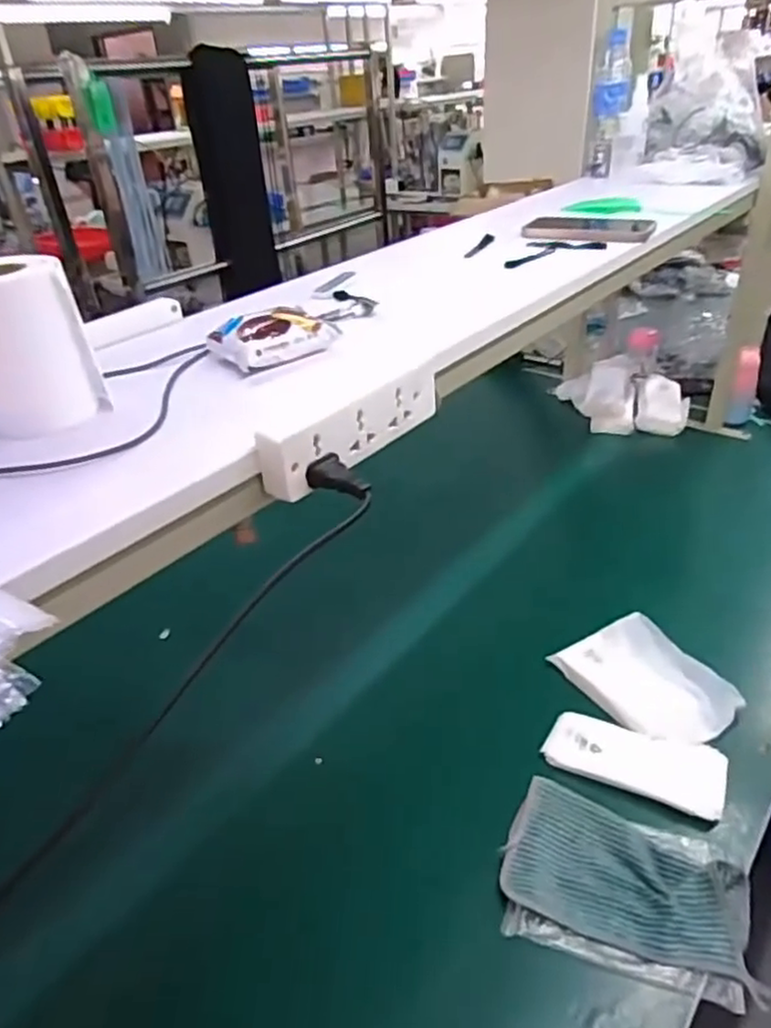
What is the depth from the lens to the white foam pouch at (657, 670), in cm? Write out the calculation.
Edges: (587, 636), (717, 738)
Physical size across the view ~ 21.4 cm
Apparent size = sqrt((717 - 587)**2 + (738 - 636)**2) = 165 px
Focal length ~ 670 px
Distance from the camera = focal length * physical size / apparent size = 670 * 21.4 / 165 = 86.9 cm
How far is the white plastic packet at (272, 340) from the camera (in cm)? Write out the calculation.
Edges: (216, 357), (328, 322)
Physical size across the view ~ 10.4 cm
Apparent size = sqrt((328 - 216)**2 + (357 - 322)**2) = 117 px
Distance from the camera = focal length * physical size / apparent size = 670 * 10.4 / 117 = 59.6 cm
